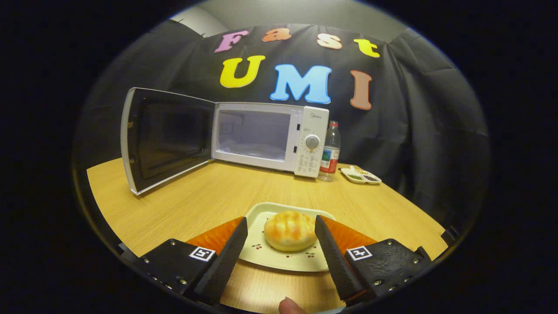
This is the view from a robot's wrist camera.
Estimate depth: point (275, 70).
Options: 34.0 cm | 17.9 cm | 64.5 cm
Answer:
64.5 cm
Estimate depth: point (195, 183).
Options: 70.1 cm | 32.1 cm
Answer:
32.1 cm
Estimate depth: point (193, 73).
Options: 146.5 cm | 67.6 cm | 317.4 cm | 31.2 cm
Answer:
67.6 cm
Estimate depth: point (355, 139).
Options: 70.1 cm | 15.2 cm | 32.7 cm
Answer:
70.1 cm
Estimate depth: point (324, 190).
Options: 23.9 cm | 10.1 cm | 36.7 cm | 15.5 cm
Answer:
36.7 cm
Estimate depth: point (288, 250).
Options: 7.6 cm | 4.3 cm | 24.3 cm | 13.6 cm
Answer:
13.6 cm
